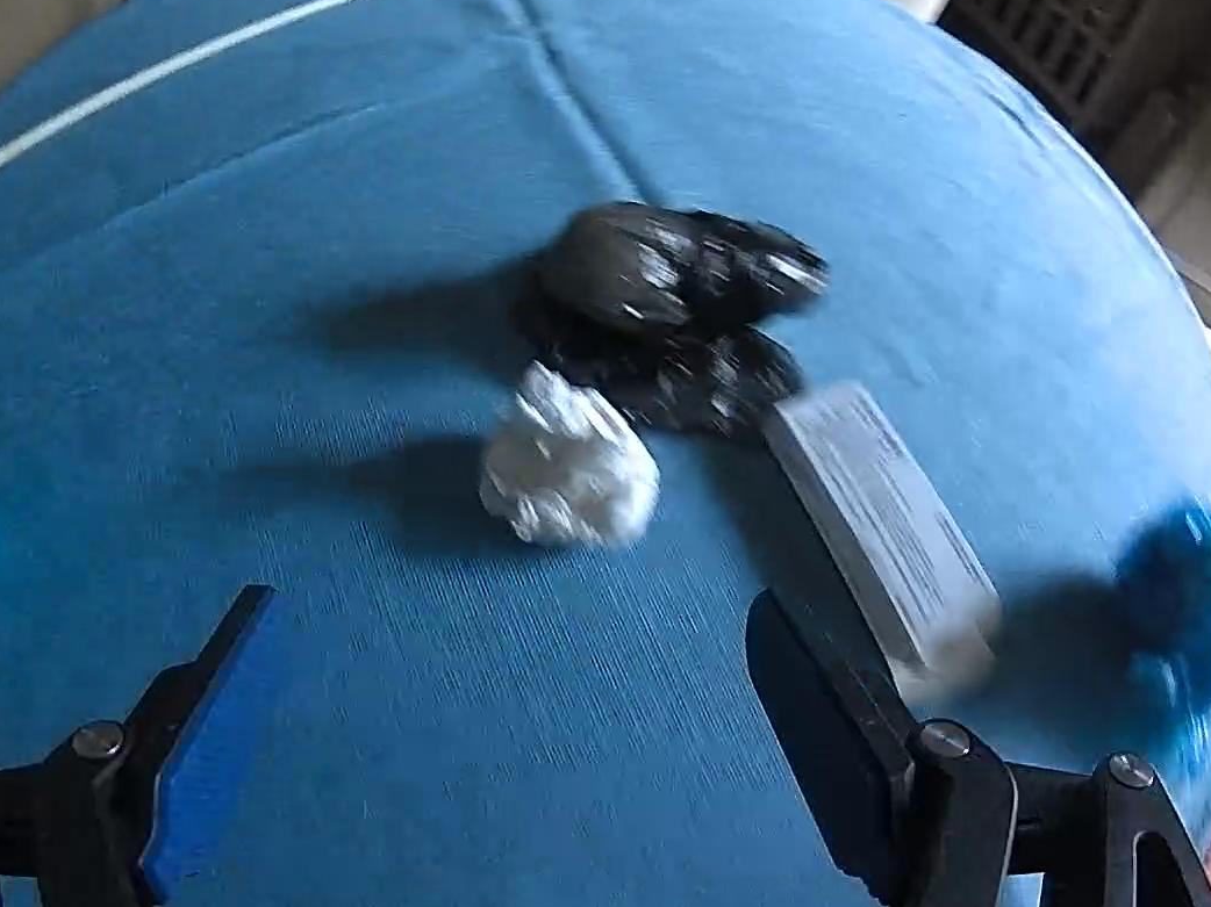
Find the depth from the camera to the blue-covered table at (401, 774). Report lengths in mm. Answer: 190 millimeters.
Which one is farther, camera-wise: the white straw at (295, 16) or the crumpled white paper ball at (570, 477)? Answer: The white straw.
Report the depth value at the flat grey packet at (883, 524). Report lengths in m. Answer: 0.224 meters.
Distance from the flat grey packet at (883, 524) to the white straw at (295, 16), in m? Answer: 0.439 meters.
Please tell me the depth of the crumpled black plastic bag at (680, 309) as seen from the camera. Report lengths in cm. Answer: 24.3 centimeters.
